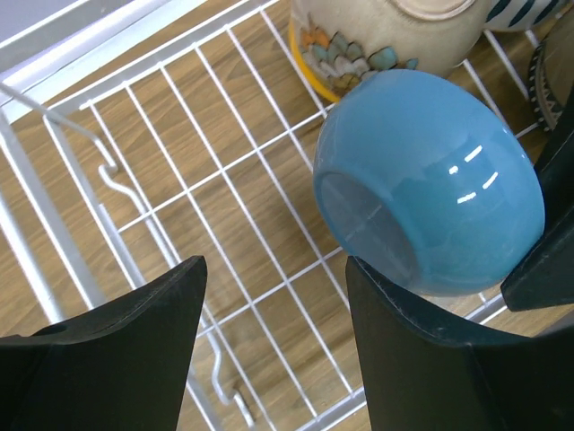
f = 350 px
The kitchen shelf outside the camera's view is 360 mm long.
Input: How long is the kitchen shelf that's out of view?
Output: 360 mm
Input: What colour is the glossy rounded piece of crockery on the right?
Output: It is blue.
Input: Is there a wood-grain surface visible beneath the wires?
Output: Yes
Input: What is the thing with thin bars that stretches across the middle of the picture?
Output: It is a wire rack.
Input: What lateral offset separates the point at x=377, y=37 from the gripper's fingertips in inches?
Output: 1.9 inches to the right to line up with the point at x=377, y=37.
